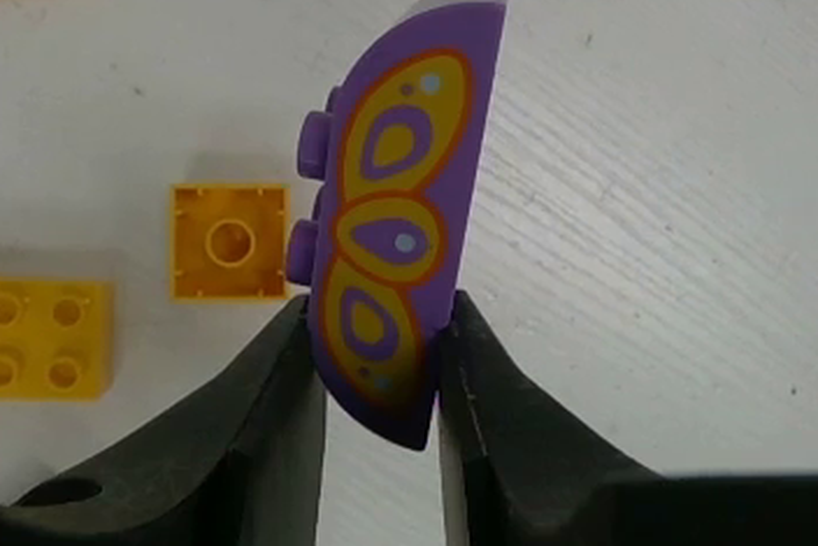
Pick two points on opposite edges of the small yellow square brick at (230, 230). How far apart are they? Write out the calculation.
Real span: about 3.1 cm
Endpoints: (230, 184), (230, 300)
Span in the image = 300 - 184 = 116 px
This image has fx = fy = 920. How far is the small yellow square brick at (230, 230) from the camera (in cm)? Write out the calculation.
Depth = focal length * real span / span in the image = 920 * 3.1 / 116 = 24.6 cm
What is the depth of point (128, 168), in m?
0.264
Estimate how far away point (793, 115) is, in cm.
29.5
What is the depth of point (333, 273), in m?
0.123
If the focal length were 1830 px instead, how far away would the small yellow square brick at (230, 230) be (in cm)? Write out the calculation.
Depth = focal length * real span / span in the image = 1830 * 3.1 / 116 = 48.9 cm
